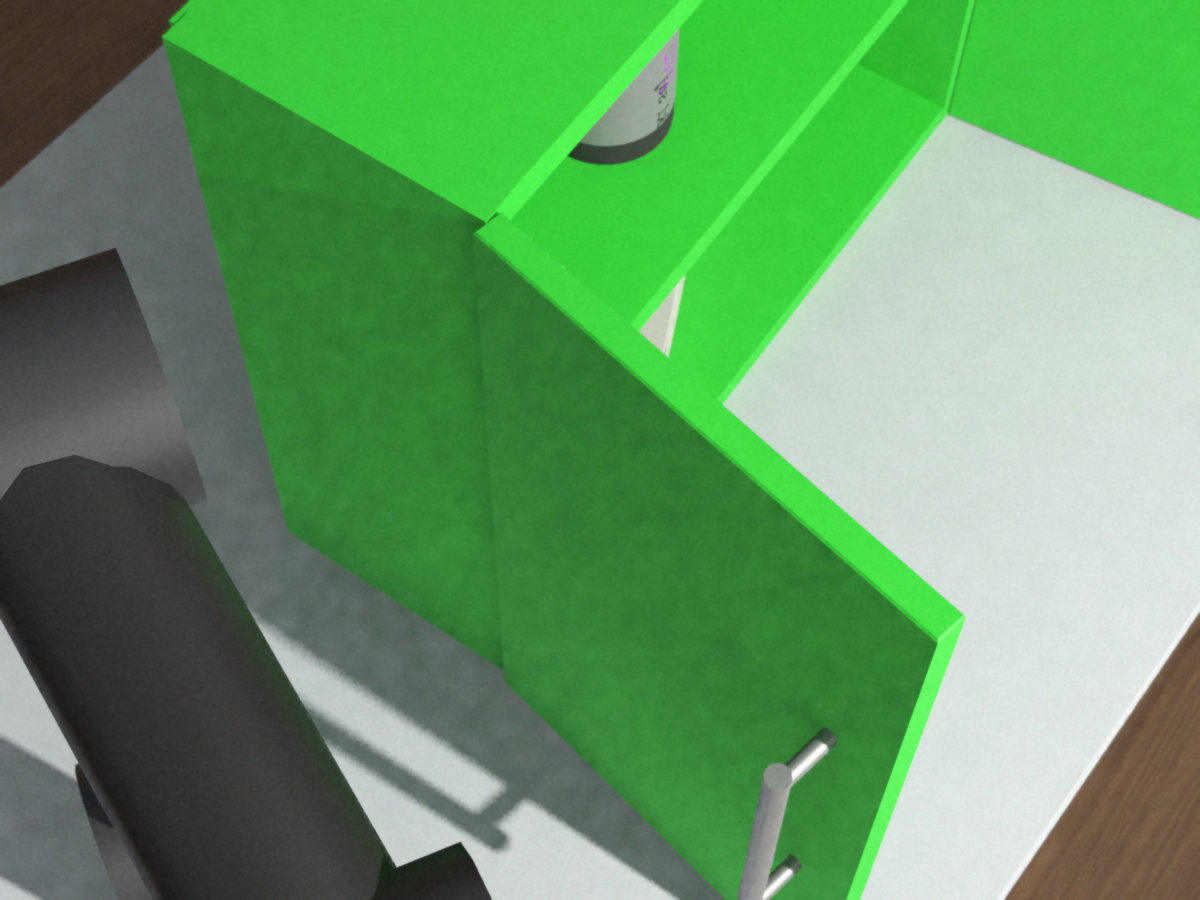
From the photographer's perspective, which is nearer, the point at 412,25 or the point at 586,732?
the point at 412,25

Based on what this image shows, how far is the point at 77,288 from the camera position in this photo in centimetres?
53.3

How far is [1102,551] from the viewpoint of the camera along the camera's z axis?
1.147 metres

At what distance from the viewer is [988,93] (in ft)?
4.144

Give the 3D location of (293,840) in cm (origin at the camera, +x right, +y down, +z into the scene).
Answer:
(-7.3, 9.4, 50.1)

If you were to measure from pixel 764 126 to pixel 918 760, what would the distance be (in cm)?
33.6

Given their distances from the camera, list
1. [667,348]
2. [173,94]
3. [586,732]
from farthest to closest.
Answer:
1. [173,94]
2. [667,348]
3. [586,732]

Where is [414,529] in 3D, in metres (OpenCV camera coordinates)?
(-0.091, 0.039, 1.030)

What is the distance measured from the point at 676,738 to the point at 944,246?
0.433 m

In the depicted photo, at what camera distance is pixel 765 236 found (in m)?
1.231

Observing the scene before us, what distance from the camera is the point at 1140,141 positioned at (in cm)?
123.0

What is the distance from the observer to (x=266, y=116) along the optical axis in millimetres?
796

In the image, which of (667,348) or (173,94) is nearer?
(667,348)

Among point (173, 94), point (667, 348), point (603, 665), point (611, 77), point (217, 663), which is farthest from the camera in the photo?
point (173, 94)

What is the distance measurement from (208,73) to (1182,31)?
591mm

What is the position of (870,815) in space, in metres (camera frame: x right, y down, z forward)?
(0.106, 0.143, 0.817)

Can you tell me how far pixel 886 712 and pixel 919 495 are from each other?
1.421 ft

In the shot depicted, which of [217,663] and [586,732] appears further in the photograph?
[586,732]

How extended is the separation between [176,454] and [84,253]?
0.742 meters

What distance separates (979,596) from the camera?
1132 mm

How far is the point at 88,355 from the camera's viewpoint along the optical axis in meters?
0.524

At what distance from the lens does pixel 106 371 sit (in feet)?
1.719

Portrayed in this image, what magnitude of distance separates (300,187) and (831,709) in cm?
29.0
